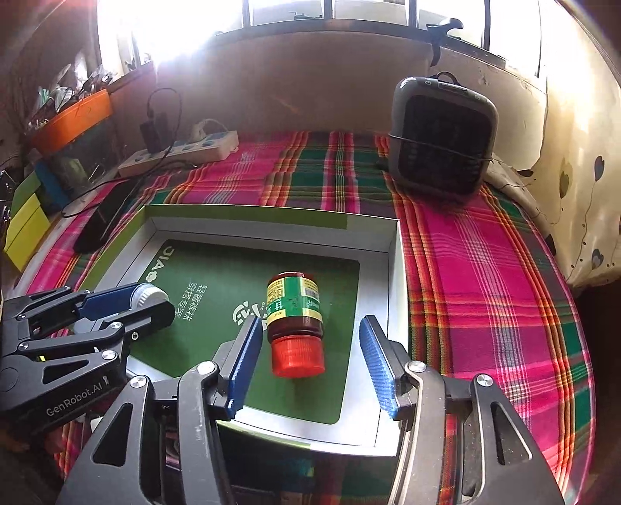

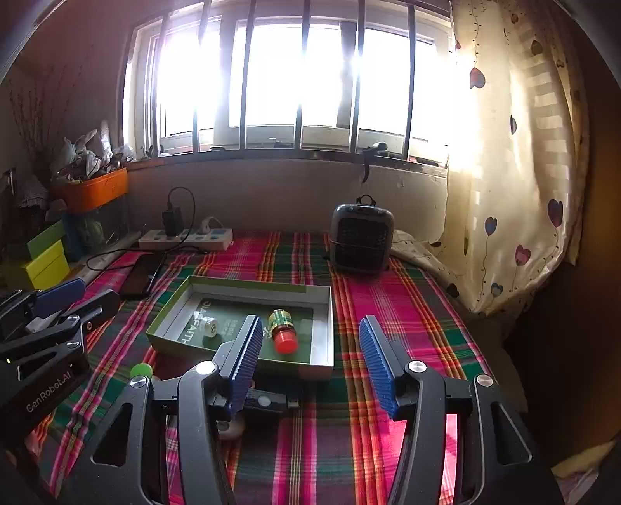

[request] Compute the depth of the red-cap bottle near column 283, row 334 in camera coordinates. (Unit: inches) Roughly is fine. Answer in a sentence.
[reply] I'd say 11 inches.
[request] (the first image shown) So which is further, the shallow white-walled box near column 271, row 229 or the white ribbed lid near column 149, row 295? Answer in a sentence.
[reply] The shallow white-walled box lies farther out.
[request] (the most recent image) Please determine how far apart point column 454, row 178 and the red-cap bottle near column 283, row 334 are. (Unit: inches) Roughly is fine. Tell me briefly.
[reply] approx 21 inches
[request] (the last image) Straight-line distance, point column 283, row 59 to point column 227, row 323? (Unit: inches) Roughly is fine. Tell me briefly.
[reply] Roughly 26 inches in a straight line.
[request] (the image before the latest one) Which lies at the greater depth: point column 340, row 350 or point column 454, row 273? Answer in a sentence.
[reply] It's point column 454, row 273.
